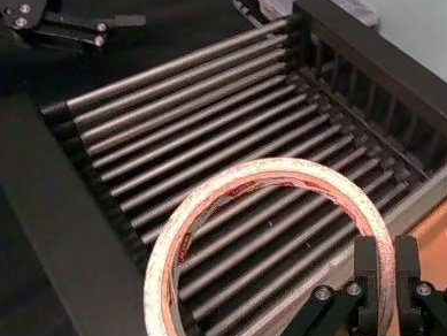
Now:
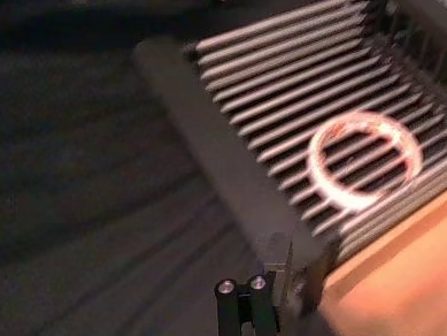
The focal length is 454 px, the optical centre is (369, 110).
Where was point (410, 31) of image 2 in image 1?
[337, 64]
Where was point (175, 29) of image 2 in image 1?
[65, 75]
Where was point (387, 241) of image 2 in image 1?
hidden
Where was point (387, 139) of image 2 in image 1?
[315, 192]
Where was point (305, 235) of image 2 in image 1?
out of view
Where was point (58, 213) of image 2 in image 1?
out of view
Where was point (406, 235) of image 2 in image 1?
hidden
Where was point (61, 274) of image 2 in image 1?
out of view
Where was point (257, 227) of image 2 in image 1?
out of view
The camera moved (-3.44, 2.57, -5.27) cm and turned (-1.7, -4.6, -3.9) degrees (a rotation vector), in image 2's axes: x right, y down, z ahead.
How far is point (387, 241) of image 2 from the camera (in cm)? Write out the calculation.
Match in image 1: hidden, so can't triangulate
Estimated depth ≈ 30.4 cm
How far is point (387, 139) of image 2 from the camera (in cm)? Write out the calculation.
Match in image 1: (315, 192)
Lens distortion: small
With the camera's turn undone = (315, 192) rotated by (1.7, 4.6, 3.9) degrees = (347, 175)
Shift in x = 347 − 387 = -40 px
Pixels from centre = 347 − 369 = -22 px
Depth = (focal length × move right − pixels from centre × move ahead) ÷ shift = (454 × (-3.44) − (-22) × (-5.27)) ÷ (-40) = (-1561.76 − 115.94) ÷ (-40) = -1677.7 ÷ (-40) = 41.9 cm
